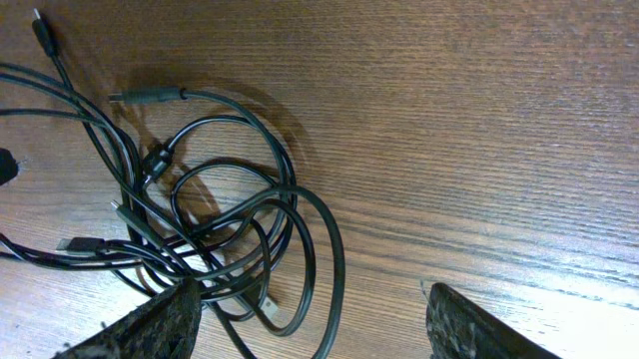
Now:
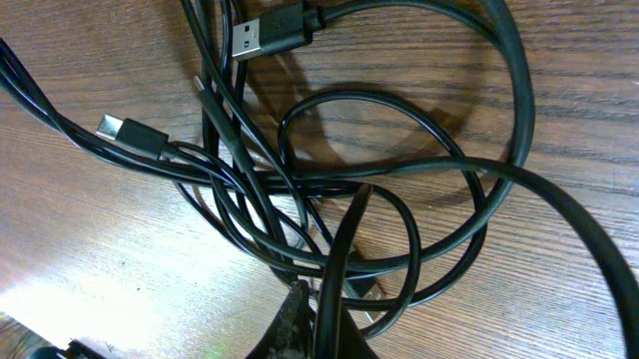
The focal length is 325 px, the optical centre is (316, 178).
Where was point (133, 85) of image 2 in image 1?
[54, 179]
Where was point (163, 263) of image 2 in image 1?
[58, 323]
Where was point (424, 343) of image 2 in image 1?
out of view
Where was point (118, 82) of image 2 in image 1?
[42, 176]
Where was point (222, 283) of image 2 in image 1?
hidden
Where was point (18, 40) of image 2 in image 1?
out of view
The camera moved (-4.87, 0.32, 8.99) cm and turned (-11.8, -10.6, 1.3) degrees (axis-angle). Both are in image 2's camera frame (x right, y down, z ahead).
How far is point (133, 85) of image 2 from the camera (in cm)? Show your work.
In image 1: (54, 179)
Lens distortion: small
Without the rotation = (54, 179) rotated by (11.8, 10.6, -1.3) degrees = (137, 120)
Disparity in y = 120 - 85 = 35 px
Pixels from centre = 120 - 178 = -58 px
Depth = (focal length × move down - pixels from centre × move ahead) / disparity = (325 × 0.32 - (-58) × 8.99) / 35 = (104 - (-521.42)) / 35 = 625.42 / 35 = 17.9 cm
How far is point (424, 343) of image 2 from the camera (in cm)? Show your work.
In image 1: out of view, so can't triangulate
Depth ≈ 15.0 cm
